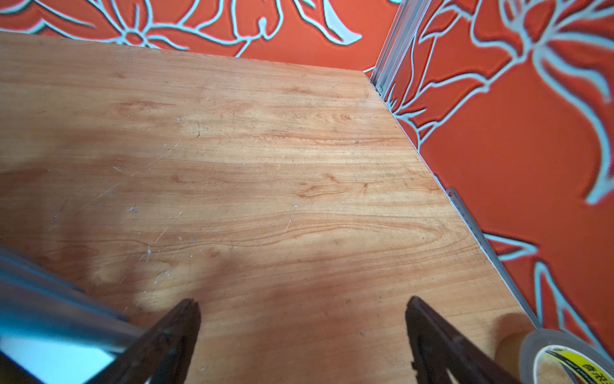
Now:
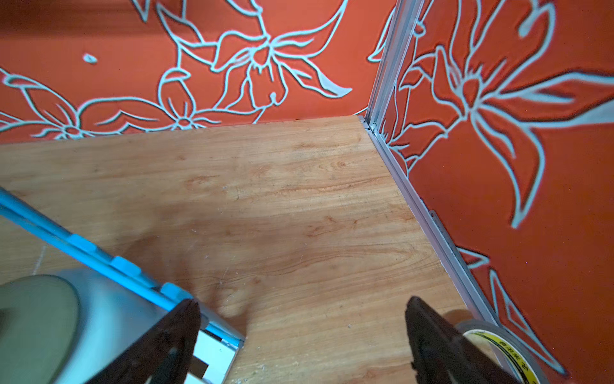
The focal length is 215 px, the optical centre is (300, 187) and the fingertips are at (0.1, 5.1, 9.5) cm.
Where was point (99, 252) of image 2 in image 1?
out of view
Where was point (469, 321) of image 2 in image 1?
[542, 332]
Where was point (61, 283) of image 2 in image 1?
out of view
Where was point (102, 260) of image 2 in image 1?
out of view
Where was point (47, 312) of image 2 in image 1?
out of view
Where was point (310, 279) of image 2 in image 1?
[301, 256]
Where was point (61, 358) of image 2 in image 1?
out of view
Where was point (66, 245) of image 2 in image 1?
out of view
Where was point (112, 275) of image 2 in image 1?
out of view
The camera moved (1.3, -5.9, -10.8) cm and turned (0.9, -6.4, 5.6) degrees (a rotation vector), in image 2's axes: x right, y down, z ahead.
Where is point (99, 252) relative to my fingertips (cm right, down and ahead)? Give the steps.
Match in image 1: out of view, so can't triangulate
Depth by eye: about 14.4 cm
Right of the camera: about -13.5 cm
Down from the camera: about 4.1 cm
Offset = (right, down, depth) - fingertips = (-13.5, 4.1, 14.4) - (0.1, 5.1, 9.5) = (-13.6, -1.0, 4.9) cm
Is that point where the fingertips would close? no
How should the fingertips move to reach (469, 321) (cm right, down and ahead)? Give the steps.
Match in image 1: (542, 332)
Lens distortion: small
With the camera's turn undone = (542, 332) rotated by (-0.9, 6.4, -5.6) degrees = (624, 331)
Shift in x = 624 - 469 = 155 px
Pixels from centre = 624 - 300 = 324 px
Depth = (focal length * move right - pixels from centre * move ahead) / shift = (215 * 1.3 - 324 * (-10.8)) / 155 = (279.5 - (-3499.2)) / 155 = 3778.7 / 155 = 24.4 cm
Right of the camera: about 19.3 cm
Down from the camera: about 14.3 cm
Offset = (right, down, depth) - fingertips = (19.3, 14.3, 24.4) - (0.1, 5.1, 9.5) = (19.2, 9.2, 14.9) cm
Is that point where the fingertips would close? no
